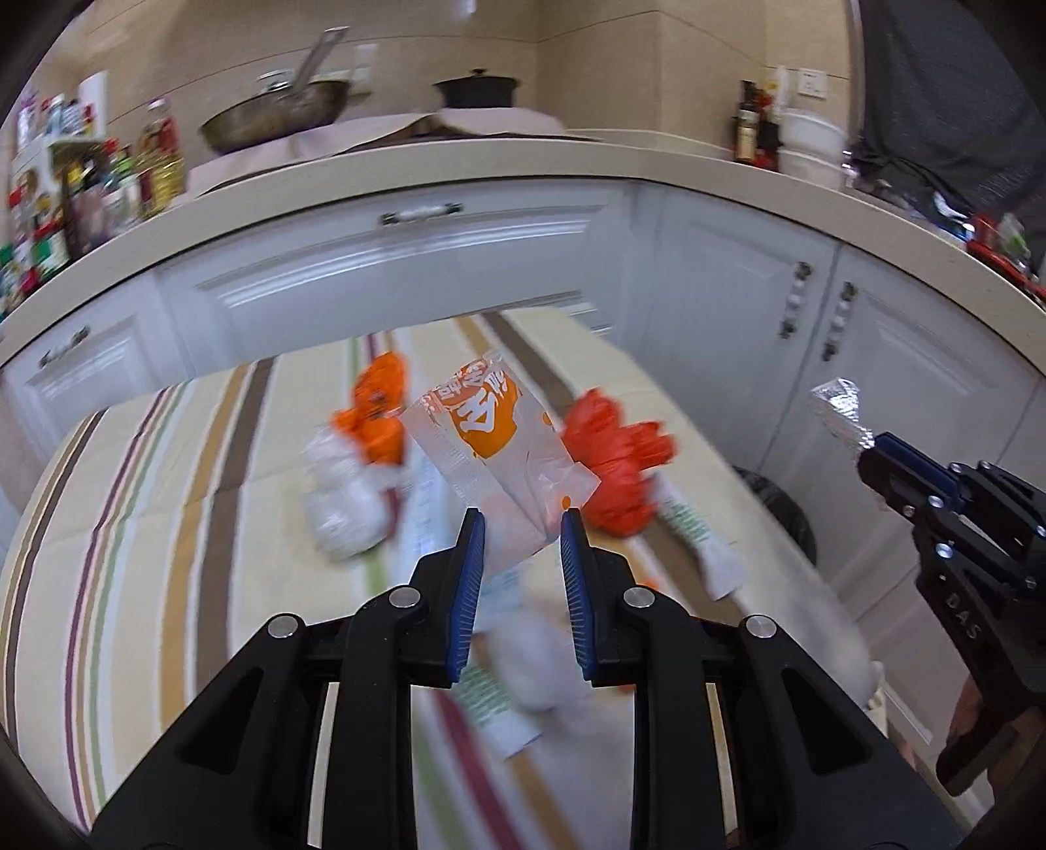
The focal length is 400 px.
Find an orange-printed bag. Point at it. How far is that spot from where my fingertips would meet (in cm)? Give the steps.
Where the fingertips would meet: pixel (524, 528), depth ≈ 13.1 cm
Orange-printed bag: pixel (481, 426), depth ≈ 12.2 cm
Forward = object depth − fingertip depth = 12.2 − 13.1 = -0.9 cm
Right of the fingertips ≈ -1.3 cm
Down from the fingertips ≈ -3.4 cm
Total distance = √(forward² + right² + down²) = √((-0.9)² + (-1.3)² + (-3.4)²) = 3.7 cm
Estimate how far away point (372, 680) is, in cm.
5.4
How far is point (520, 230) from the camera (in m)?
0.60
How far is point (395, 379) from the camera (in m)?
0.29
